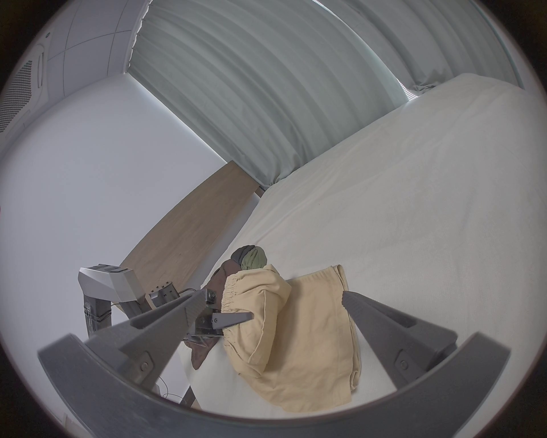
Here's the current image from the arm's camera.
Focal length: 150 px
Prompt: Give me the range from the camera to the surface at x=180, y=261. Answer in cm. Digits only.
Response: 84.4

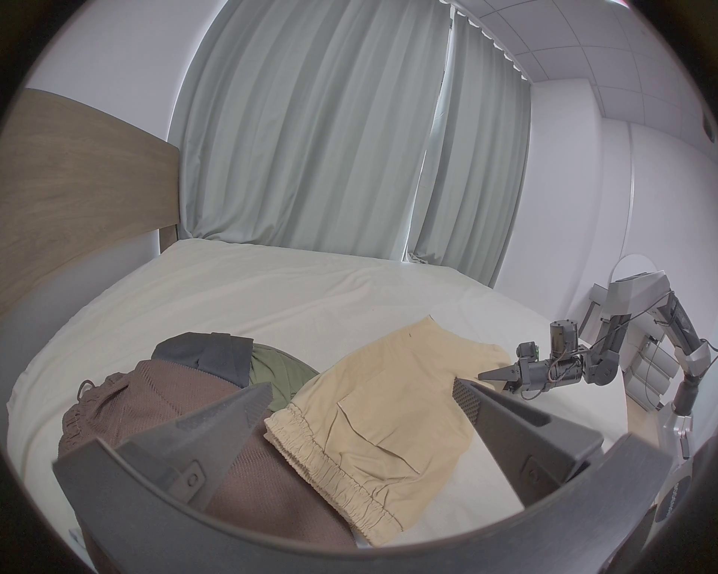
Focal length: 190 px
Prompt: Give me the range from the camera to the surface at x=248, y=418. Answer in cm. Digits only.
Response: 6.8

